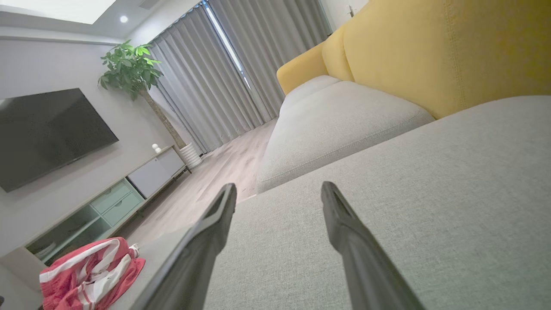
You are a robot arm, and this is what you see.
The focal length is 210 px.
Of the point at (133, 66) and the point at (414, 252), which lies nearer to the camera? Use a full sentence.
Between the point at (133, 66) and the point at (414, 252), the one more in the foreground is the point at (414, 252).

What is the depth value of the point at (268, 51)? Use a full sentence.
The camera is separated from the point at (268, 51) by 335.0 centimeters.

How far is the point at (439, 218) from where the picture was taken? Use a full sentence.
The camera depth at the point at (439, 218) is 21.7 centimeters.

